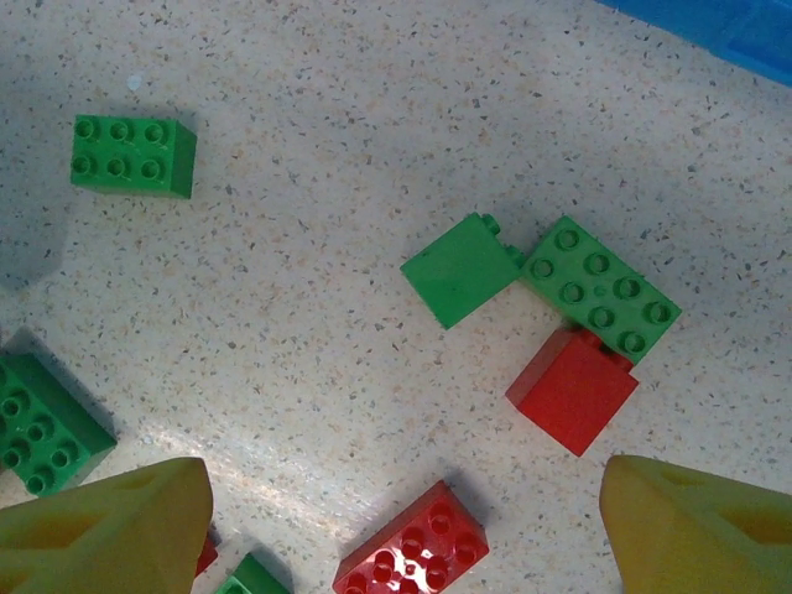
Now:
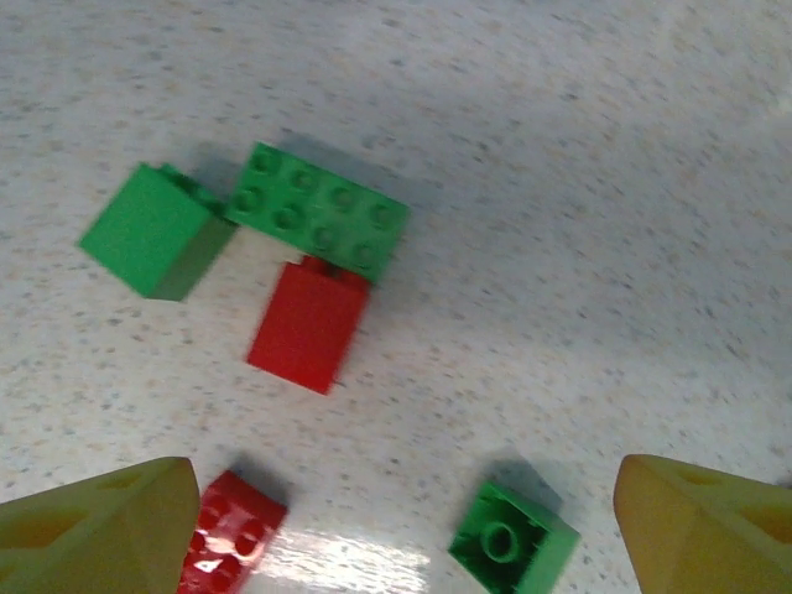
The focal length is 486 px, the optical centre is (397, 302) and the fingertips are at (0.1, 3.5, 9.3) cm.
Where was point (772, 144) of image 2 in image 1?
out of view
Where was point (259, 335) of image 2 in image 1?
[533, 389]
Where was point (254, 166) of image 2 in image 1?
[559, 238]
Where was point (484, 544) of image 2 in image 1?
out of view
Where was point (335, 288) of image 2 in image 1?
[613, 370]
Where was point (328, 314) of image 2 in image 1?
[601, 391]
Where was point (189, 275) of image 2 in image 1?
[468, 312]
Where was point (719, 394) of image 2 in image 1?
out of view
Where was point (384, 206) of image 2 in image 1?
[663, 305]
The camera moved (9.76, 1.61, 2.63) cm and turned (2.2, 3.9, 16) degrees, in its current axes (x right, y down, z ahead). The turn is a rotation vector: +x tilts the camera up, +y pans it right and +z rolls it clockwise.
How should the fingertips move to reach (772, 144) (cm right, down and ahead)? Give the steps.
Match in image 1: out of view, so can't triangulate
Depth by eye ≈ 20.0 cm
Right of the camera ≈ 15.6 cm
Down from the camera ≈ -6.6 cm
From the fingertips = (right, down, depth) − fingertips = (15.6, -6.6, 20.0) − (0.1, 3.5, 9.3) = (15.5, -10.1, 10.7) cm
Would the fingertips close on that exact spot? no
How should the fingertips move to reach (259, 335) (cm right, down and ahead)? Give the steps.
Match in image 1: (533, 389)
Lens distortion: small
With the camera's turn undone = (533, 389) rotated by (-2.2, -3.9, -16) degrees = (520, 370)
Disparity in x = 520 − 259 = 261 px
Pixels from centre = 520 − 397 = 123 px
Depth = (focal length × move right − pixels from centre × move ahead) / disparity = (486 × 9.76 − 123 × 2.63) / 261 = (4743.36 − 323.49) / 261 = 4419.87 / 261 = 16.9 cm
Right of the camera = (x − centre x) × depth / focal length = (259 − 397) × 16.9 / 486 = -4.8 cm
Down from the camera = (y − centre y) × depth / focal length = (335 − 302) × 16.9 / 486 = 1.1 cm
From the fingertips = (right, down, depth) − fingertips = (-4.8, 1.1, 16.9) − (0.1, 3.5, 9.3) = (-4.9, -2.4, 7.6) cm
Would the fingertips close on that exact spot? no
